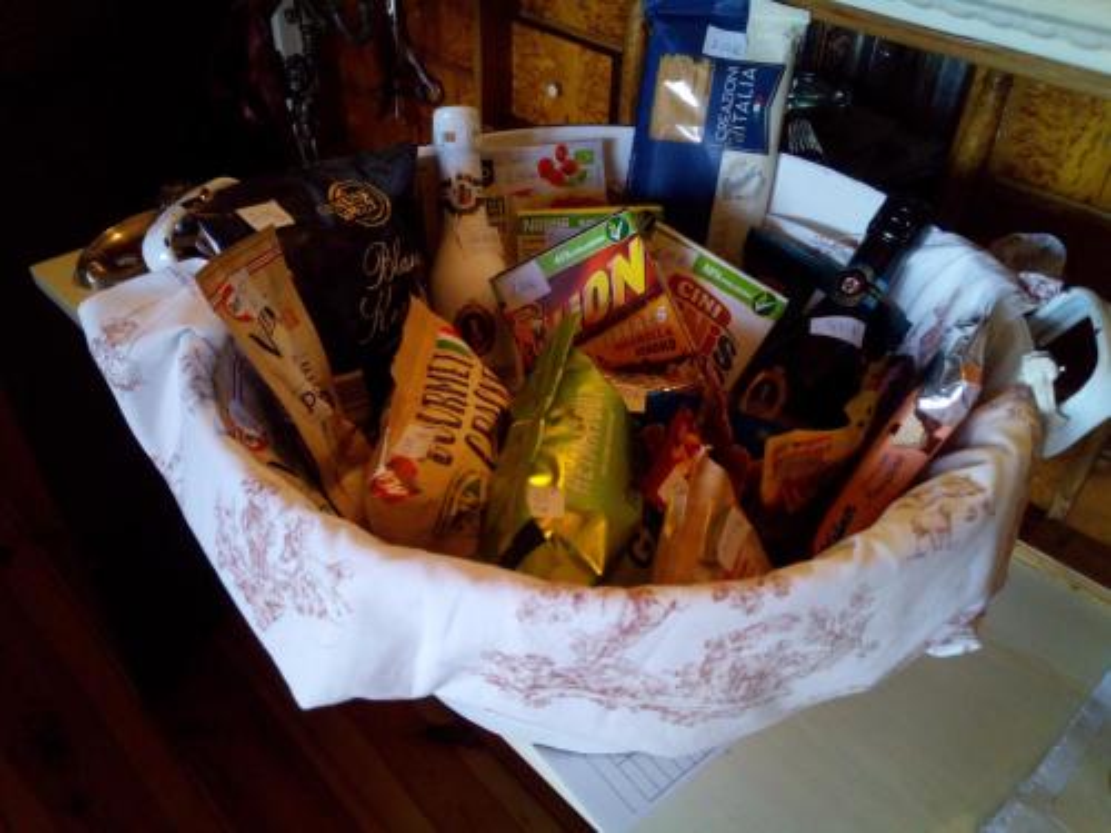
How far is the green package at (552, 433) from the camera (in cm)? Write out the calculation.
Opposite edges: (573, 316), (503, 567)
Real size ~ 13.9 cm
Size in pixels = sqrt((573 - 503)**2 + (567 - 316)**2) = 261 px
Focal length ~ 830 px
Distance from the camera = focal length * real size / size in pixels = 830 * 13.9 / 261 = 44.2 cm
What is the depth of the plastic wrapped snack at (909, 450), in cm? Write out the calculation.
Opposite edges: (981, 318), (816, 554)
Real size ~ 15.2 cm
Size in pixels = sqrt((981 - 816)**2 + (554 - 318)**2) = 288 px
Distance from the camera = focal length * real size / size in pixels = 830 * 15.2 / 288 = 43.8 cm
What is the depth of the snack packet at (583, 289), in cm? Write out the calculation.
Opposite edges: (515, 349), (664, 280)
Real size ~ 11.5 cm
Size in pixels = sqrt((664 - 515)**2 + (349 - 280)**2) = 164 px
Distance from the camera = focal length * real size / size in pixels = 830 * 11.5 / 164 = 58.2 cm
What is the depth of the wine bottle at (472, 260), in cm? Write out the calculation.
Opposite edges: (471, 106), (493, 369)
Real size ~ 19.9 cm
Size in pixels = sqrt((493 - 471)**2 + (369 - 106)**2) = 264 px
Distance from the camera = focal length * real size / size in pixels = 830 * 19.9 / 264 = 62.6 cm
